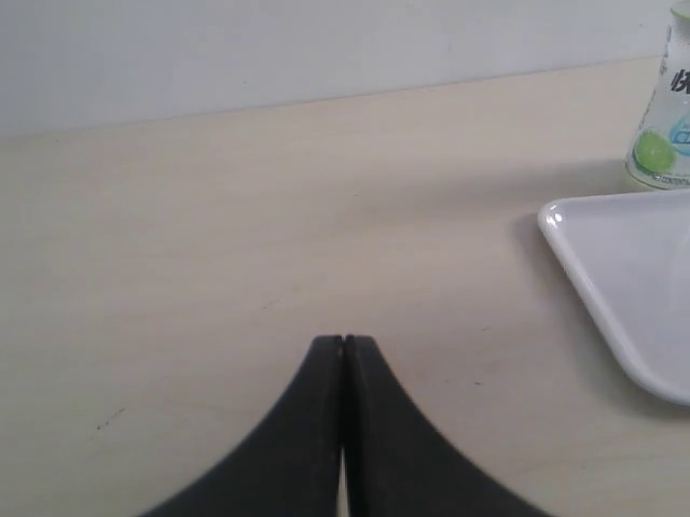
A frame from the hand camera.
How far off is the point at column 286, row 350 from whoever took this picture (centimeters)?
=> About 33.8 centimeters
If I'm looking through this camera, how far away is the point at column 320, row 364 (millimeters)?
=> About 100 millimeters
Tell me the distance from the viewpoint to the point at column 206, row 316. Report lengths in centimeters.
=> About 36.8 centimeters
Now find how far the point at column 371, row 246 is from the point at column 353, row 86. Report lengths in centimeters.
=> About 30.3 centimeters
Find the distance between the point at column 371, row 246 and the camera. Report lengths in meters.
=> About 0.415 meters
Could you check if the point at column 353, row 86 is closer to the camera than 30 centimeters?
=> No
